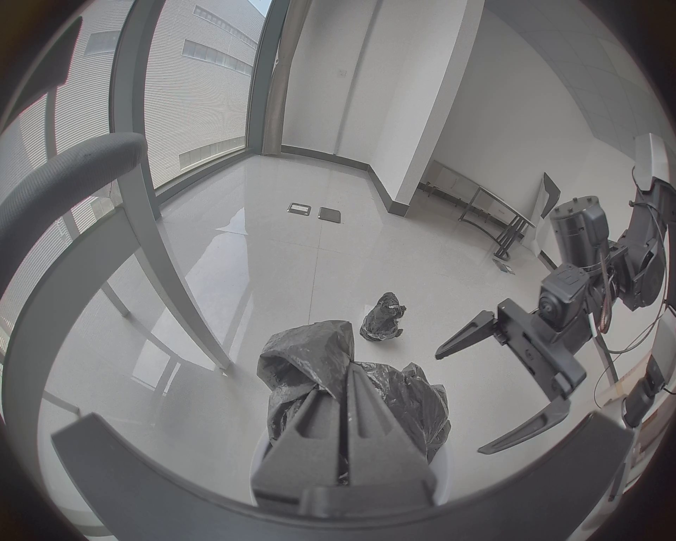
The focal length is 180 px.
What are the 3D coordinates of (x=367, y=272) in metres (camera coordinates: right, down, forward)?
(0.116, 0.003, 0.718)

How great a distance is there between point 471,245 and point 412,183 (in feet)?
2.439

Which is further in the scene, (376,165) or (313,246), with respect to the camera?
(376,165)

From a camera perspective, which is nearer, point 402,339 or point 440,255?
point 402,339

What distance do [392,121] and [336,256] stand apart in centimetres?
167.6

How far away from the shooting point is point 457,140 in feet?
5.469

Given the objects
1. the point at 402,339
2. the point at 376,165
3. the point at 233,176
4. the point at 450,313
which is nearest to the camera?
the point at 402,339

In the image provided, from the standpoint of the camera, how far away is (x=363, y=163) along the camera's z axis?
2.052 m

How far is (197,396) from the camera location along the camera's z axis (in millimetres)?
286

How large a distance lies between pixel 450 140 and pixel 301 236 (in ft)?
7.475

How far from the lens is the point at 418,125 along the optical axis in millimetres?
926

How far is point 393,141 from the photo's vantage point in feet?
4.415

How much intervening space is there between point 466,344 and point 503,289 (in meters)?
1.240

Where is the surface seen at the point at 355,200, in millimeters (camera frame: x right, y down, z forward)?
(123, -506, 1246)

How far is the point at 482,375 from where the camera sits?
0.481 m

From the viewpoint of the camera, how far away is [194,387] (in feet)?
0.969

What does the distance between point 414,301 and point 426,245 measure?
511 mm

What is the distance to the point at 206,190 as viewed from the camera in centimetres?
90.2

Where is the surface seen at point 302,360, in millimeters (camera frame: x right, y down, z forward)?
(-13, 34, 65)

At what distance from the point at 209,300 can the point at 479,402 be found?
34.91 inches

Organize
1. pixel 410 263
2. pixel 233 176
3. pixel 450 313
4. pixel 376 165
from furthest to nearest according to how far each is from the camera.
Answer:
1. pixel 376 165
2. pixel 233 176
3. pixel 410 263
4. pixel 450 313

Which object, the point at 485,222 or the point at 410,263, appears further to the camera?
the point at 485,222

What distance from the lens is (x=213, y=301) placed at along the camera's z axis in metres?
0.460
